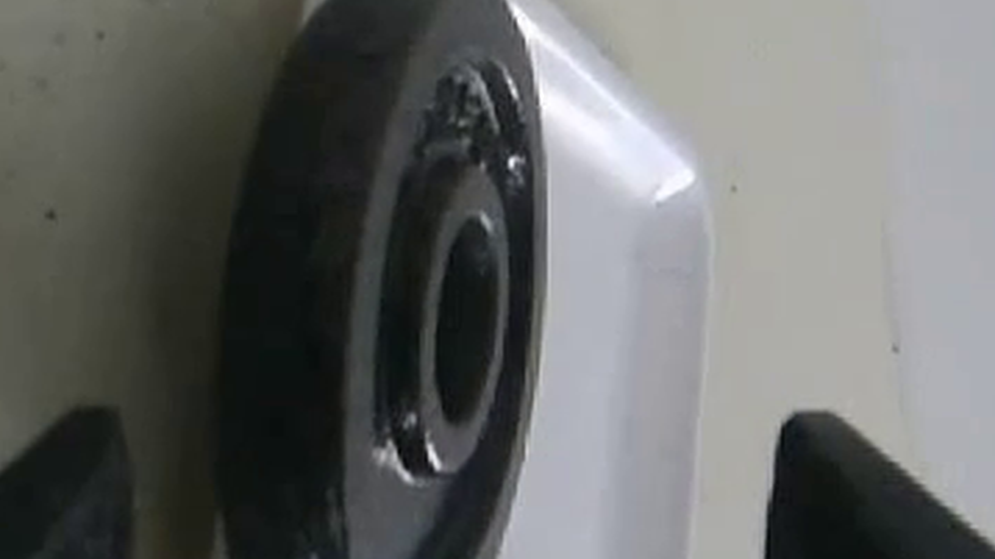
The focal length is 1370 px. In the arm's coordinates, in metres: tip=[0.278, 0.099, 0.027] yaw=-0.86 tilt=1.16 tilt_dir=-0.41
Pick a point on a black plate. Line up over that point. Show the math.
Black plate: at (329, 360)
Spot straight below the gripper: (48, 450)
Gap right in the picture ≈ 0.010 m
Gap up in the picture ≈ 0.010 m
Picture right, in the arm's axes = (cos(yaw), sin(yaw)) = (cos(-0.86), sin(-0.86)) = (0.652, -0.758)
Picture up, in the arm's axes = (-sin(yaw), cos(yaw)) = (0.758, 0.652)
Move = gap right * picture right + gap up * picture up = 0.010 * (0.652, -0.758) + 0.010 * (0.758, 0.652) = (0.014, -0.001) m
New position = tip + move = (0.278, 0.099) + (0.014, -0.001) = (0.292, 0.098) m
Length of the move = sqrt(0.014^2 + (-0.001)^2) = 0.014 m
Lined up before moving (within 0.02 m)? 0.014 < 0.02, so yes
